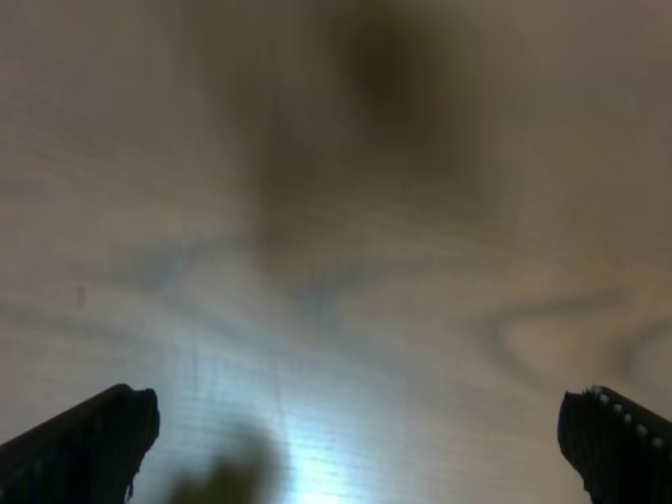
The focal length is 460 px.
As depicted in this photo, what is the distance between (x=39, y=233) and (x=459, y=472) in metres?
0.277

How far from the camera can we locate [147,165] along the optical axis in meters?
0.259

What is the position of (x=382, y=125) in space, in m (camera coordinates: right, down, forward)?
(0.028, -0.076, 0.271)

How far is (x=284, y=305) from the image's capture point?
0.265 meters

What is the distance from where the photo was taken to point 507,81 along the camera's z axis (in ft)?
0.909

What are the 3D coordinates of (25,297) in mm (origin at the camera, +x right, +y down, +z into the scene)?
(-167, 25, 253)

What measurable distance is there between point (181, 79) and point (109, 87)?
0.127 ft

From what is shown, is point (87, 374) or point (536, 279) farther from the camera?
point (536, 279)

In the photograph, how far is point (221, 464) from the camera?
26.1 centimetres

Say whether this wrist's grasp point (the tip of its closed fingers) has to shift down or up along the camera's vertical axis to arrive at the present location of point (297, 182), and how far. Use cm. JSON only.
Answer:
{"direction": "up", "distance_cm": 7.4}

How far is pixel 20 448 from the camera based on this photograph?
0.227 ft

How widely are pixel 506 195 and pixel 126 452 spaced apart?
247 millimetres

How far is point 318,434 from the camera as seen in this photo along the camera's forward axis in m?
0.265

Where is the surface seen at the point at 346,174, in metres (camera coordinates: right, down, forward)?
(0.007, -0.046, 0.269)

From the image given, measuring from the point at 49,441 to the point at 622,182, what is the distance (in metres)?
0.321

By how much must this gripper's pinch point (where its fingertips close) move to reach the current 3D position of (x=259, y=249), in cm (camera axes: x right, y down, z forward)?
(-4.8, -3.5, 16.9)

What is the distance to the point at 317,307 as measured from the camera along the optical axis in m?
0.266

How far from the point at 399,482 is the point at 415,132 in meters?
0.210

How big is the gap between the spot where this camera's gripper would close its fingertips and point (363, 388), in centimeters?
17.9

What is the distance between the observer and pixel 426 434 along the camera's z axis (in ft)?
0.887

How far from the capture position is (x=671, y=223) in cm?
28.6

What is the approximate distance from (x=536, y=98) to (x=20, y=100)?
0.298 metres

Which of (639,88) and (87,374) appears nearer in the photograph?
(87,374)

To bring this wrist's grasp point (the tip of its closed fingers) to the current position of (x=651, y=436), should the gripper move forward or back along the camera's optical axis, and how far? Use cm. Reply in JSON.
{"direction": "back", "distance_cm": 2.5}
